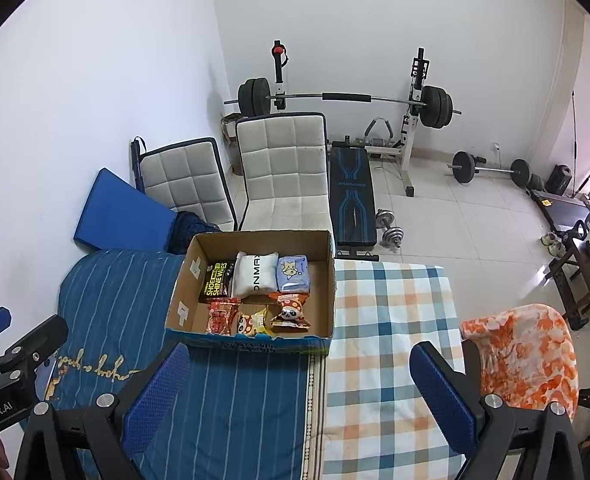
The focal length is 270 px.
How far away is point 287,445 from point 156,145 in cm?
128.4

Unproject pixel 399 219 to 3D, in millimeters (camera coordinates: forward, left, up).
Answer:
(1744, -722, 150)

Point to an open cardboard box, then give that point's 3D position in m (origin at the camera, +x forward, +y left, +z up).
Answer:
(183,293), at (0.621, 0.282, -0.129)

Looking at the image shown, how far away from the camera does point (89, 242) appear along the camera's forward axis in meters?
0.73

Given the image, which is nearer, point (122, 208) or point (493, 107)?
point (122, 208)

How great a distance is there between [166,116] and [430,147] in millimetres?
2114

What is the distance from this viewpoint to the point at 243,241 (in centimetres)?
71.5

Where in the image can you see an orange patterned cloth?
(521,354)

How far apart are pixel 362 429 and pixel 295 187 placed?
1128mm

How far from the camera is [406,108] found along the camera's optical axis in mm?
1802

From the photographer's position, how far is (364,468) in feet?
1.28

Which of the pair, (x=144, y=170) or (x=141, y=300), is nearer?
(x=141, y=300)

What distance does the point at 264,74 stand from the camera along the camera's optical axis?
5.741ft

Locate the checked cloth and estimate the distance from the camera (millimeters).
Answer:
(387, 319), 618 millimeters

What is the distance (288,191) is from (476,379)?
46.84 inches

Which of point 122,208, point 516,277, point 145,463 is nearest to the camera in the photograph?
point 145,463

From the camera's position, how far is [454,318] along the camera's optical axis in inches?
23.54

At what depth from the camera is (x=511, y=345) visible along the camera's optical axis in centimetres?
55.6

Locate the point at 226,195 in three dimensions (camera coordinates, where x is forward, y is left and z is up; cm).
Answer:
(124.2, 32.9, 21.9)

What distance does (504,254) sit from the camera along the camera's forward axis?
1.51 meters
